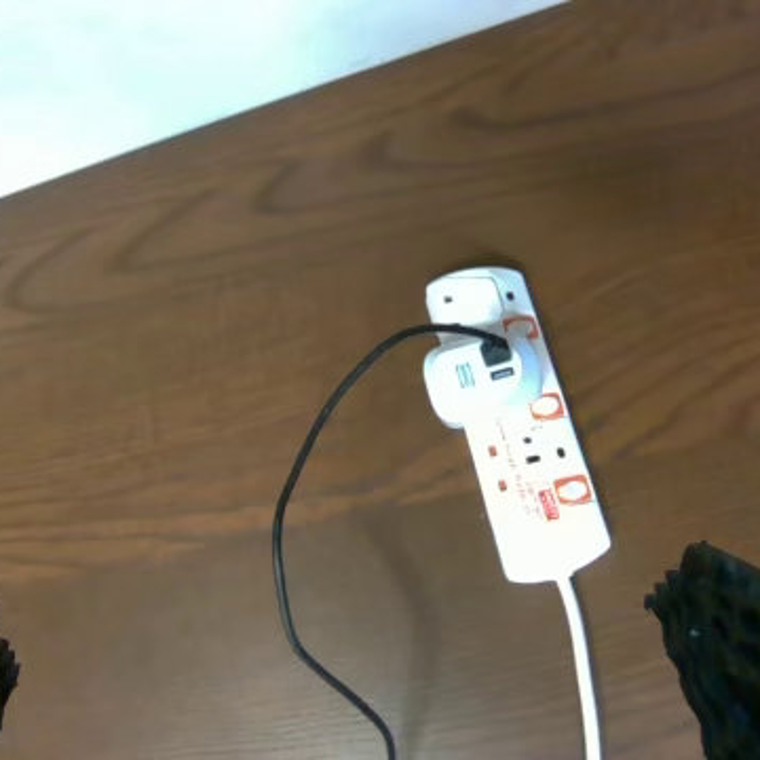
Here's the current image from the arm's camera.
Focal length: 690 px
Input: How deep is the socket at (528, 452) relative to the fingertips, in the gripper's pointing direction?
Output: 11.9 inches
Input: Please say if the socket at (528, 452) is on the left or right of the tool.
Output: right
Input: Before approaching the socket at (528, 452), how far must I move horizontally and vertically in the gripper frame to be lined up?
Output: right by 5.6 inches / down by 6.0 inches
